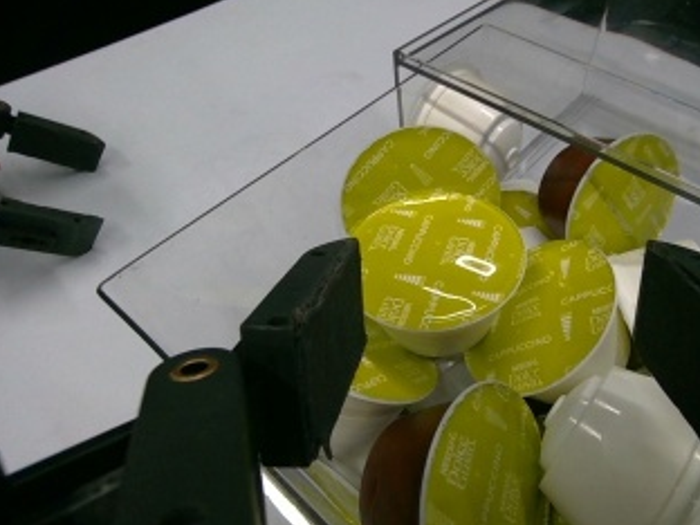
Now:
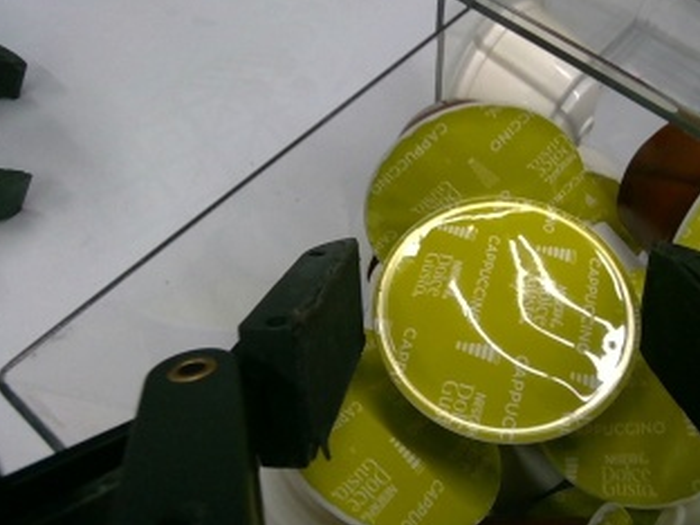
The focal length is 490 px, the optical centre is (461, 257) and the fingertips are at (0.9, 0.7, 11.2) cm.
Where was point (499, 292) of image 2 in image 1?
[428, 246]
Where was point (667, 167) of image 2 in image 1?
[563, 173]
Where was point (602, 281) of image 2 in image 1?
[502, 238]
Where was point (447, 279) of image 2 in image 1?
[393, 239]
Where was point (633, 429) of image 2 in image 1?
[531, 344]
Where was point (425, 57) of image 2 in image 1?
[386, 105]
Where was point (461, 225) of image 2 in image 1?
[406, 208]
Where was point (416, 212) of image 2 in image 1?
[376, 204]
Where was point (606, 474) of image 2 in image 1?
[512, 379]
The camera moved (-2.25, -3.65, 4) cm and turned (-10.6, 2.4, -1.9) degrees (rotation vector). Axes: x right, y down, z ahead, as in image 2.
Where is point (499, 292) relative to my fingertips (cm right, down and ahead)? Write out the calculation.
Match in image 1: (428, 246)
Lens distortion: small
Without the rotation = (428, 246) rotated by (10.6, -2.4, 1.9) degrees = (408, 152)
Parallax in y = 152 - 292 = -140 px
Pixels from centre = 152 - 257 = -105 px
Depth = (focal length * move down - pixels from centre * move ahead) / parallax = (490 * (-3.65) - (-105) * 4) / (-140) = (-1788.5 - (-420)) / (-140) = -1368.5 / (-140) = 9.8 cm
Right of the camera = (x - centre x) * depth / focal length = (499 - 461) * 9.8 / 490 = 0.8 cm
Down from the camera = (y - centre y) * depth / focal length = (292 - 257) * 9.8 / 490 = 0.7 cm
From the fingertips = (right, down, depth) - fingertips = (0.8, 0.7, 9.8) - (0.9, 0.7, 11.2) = (-0.1, 0.0, -1.4) cm
Between the fingers? yes
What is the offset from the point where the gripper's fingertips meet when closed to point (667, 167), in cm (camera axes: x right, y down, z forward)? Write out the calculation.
Match in image 1: (563, 173)
Lens distortion: small
Without the rotation = (563, 173) rotated by (10.6, -2.4, 1.9) degrees = (551, 80)
Parallax in x = 551 - 667 = -116 px
Pixels from centre = 551 - 461 = 90 px
Depth = (focal length * move right - pixels from centre * move ahead) / parallax = (490 * (-2.25) - 90 * 4) / (-116) = (-1102.5 - 360) / (-116) = -1462.5 / (-116) = 12.6 cm
Right of the camera = (x - centre x) * depth / focal length = (667 - 461) * 12.6 / 490 = 5.3 cm
Down from the camera = (y - centre y) * depth / focal length = (167 - 257) * 12.6 / 490 = -2.3 cm
From the fingertips = (right, down, depth) - fingertips = (5.3, -2.3, 12.6) - (0.9, 0.7, 11.2) = (4.4, -3.0, 1.4) cm
Between the fingers? no
